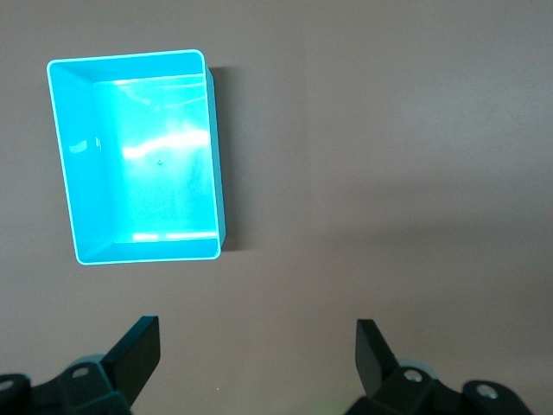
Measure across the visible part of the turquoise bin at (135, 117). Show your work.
Physical span ≈ 32.6 cm
Opposite edges: (128, 54), (145, 261)
Span in pixels = sqrt((145 - 128)^2 + (261 - 54)^2) = 208 px
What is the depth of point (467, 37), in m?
0.571
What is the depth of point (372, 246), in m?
0.634
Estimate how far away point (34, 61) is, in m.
0.594
